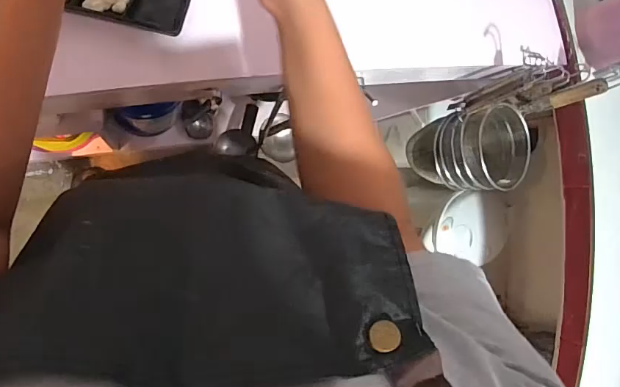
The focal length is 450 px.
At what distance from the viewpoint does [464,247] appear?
1.081 metres

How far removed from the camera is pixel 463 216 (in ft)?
3.592

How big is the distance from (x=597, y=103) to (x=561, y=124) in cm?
8.1

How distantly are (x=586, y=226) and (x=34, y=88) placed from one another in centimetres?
78.0

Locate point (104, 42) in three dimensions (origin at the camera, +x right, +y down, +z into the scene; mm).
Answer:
(-199, -150, 393)

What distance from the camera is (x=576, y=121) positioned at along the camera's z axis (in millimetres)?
641

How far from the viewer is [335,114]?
1.136 feet

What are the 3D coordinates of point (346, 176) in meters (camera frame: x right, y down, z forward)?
(0.029, -0.013, 0.357)

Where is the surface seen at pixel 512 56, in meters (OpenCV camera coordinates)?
(0.307, -0.185, 0.592)

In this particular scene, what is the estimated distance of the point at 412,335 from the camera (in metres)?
0.202

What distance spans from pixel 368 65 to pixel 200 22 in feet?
0.746

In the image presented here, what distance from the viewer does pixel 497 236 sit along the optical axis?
1129 mm

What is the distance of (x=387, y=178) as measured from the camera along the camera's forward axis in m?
0.364

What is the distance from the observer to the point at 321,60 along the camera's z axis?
1.107 feet

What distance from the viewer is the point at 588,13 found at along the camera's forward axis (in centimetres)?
63.3

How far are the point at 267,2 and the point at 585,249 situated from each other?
0.654m
